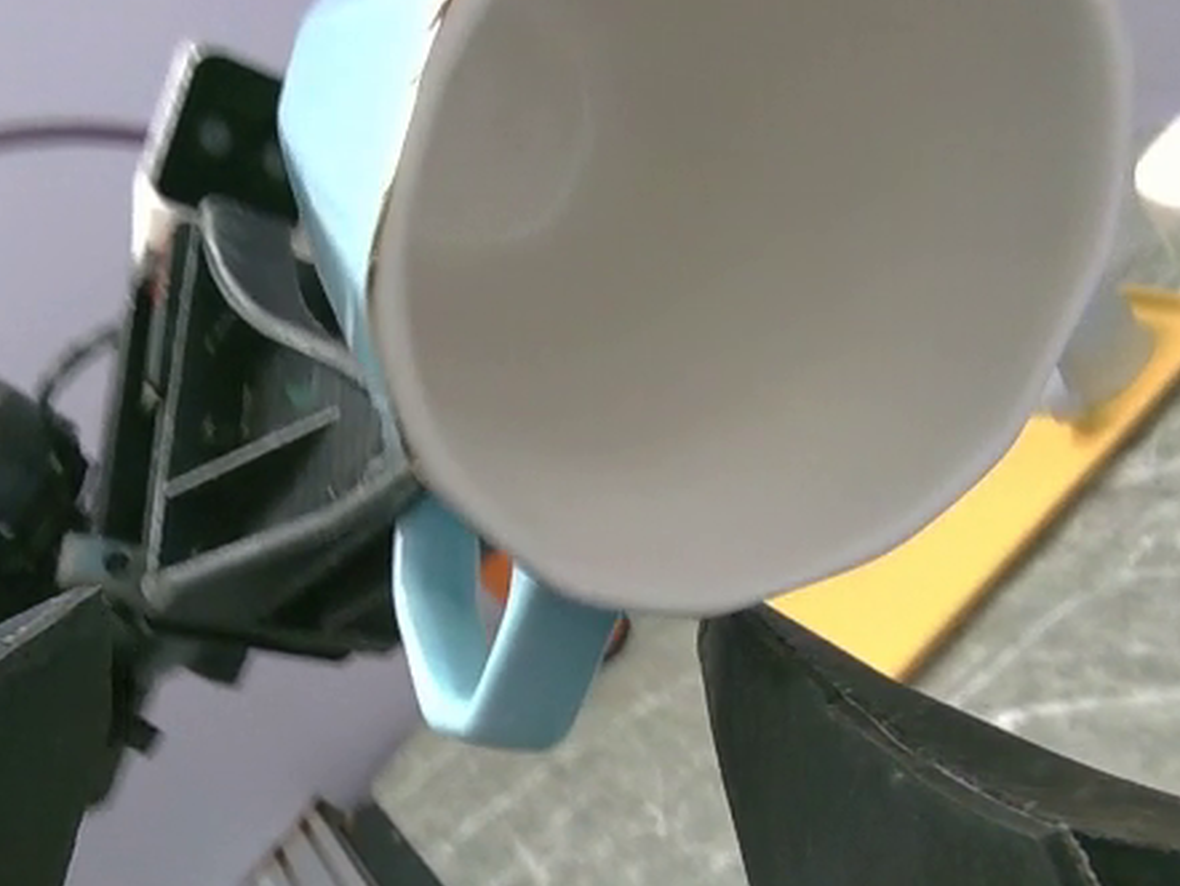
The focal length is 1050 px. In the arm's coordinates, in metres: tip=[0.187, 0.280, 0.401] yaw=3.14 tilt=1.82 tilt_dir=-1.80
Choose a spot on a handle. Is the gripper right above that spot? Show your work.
Handle: at (513, 692)
Where the gripper would land: (443, 650)
Gap right in the image: about 0.011 m
Gap up in the image: about -0.016 m
Image right, in the arm's axes = (cos(yaw), sin(yaw)) = (cos(3.14), sin(3.14)) = (-1.000, 0.002)
Image up, in the arm's axes = (-sin(yaw), cos(yaw)) = (-0.002, -1.000)
Move = gap right * image right + gap up * image up = 0.011 * (-1.000, 0.002) + (-0.016) * (-0.002, -1.000) = (-0.011, 0.016) m
Goal = tip + move = (0.187, 0.280) + (-0.011, 0.016) = (0.176, 0.296) m
Length of the move = sqrt((-0.011)^2 + 0.016^2) = 0.019 m
Lined up (within 0.02 m)? 0.019 < 0.02, so yes
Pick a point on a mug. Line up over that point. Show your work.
Mug: at (775, 177)
Where the gripper would land: (443, 650)
Gap right in the image: about 0.072 m
Gap up in the image: about -0.004 m
Image right, in the arm's axes = (cos(yaw), sin(yaw)) = (cos(3.14), sin(3.14)) = (-1.000, 0.002)
Image up, in the arm's axes = (-sin(yaw), cos(yaw)) = (-0.002, -1.000)
Move = gap right * image right + gap up * image up = 0.072 * (-1.000, 0.002) + (-0.004) * (-0.002, -1.000) = (-0.072, 0.004) m
Goal = tip + move = (0.187, 0.280) + (-0.072, 0.004) = (0.115, 0.284) m
Length of the move = sqrt((-0.072)^2 + 0.004^2) = 0.072 m
Lined up already (within 0.02 m)? 0.072 >= 0.02, so no
